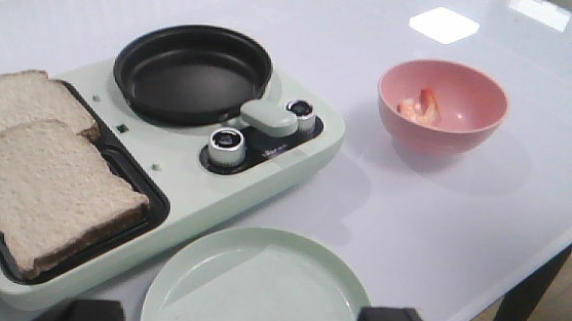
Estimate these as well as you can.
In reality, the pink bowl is 0.134 meters wide.
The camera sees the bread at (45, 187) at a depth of 0.406 meters.
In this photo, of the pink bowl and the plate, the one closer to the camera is the plate.
